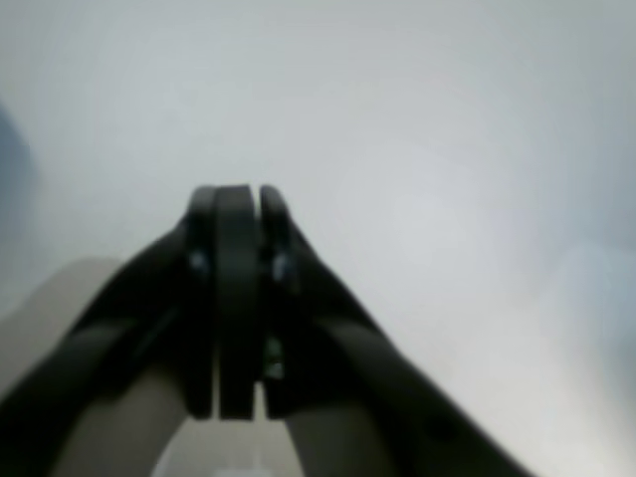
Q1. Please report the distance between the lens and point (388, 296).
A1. The distance between the lens and point (388, 296) is 19.0 cm.

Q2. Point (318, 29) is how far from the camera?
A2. Relative to the camera, point (318, 29) sits at a depth of 19.9 cm.

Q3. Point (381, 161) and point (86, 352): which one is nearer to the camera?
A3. When point (381, 161) and point (86, 352) are compared by distance to the camera, the closer is point (86, 352).

